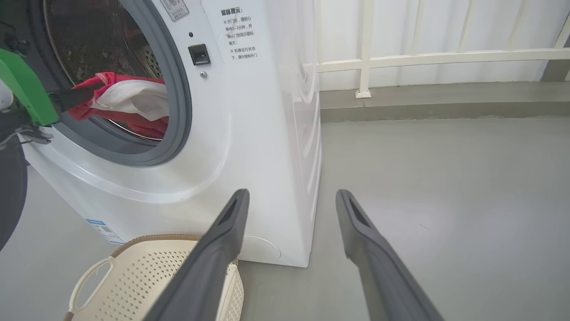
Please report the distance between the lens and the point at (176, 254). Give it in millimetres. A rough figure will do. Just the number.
472
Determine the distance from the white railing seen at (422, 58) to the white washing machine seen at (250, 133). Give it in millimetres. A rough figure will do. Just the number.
939
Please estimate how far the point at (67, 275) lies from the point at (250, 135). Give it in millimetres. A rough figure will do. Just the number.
715
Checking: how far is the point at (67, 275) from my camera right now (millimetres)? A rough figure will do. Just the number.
569
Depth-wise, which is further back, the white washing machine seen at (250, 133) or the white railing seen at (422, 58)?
white railing
